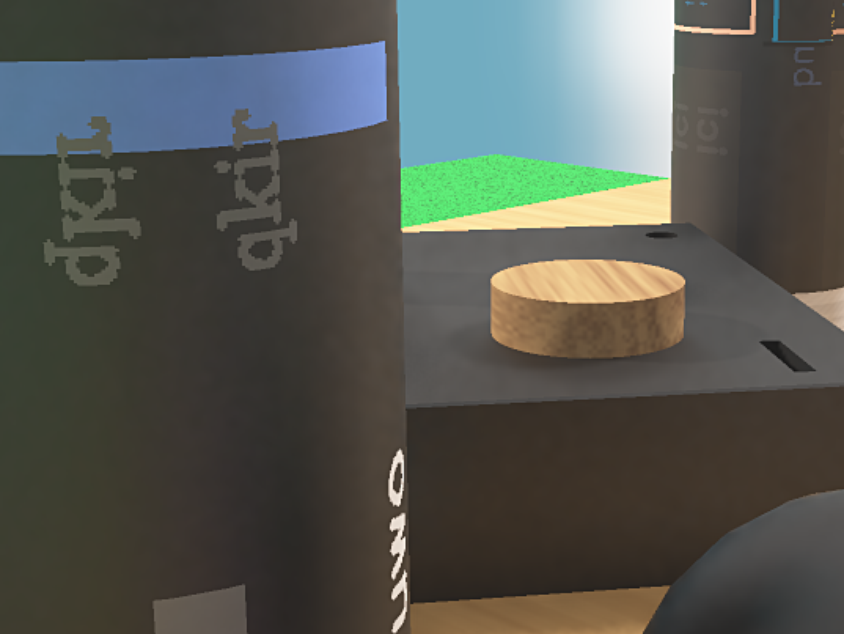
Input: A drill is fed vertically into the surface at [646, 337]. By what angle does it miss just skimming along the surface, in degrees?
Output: 0°
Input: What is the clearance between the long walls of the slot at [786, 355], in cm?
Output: 0.4 cm
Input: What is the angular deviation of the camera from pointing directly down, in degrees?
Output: 76°
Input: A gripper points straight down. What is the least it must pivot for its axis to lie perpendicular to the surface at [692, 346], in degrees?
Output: 0°
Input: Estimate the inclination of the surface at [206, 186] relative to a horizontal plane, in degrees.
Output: 90°
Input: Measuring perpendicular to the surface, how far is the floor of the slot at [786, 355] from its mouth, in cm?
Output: 0.3 cm
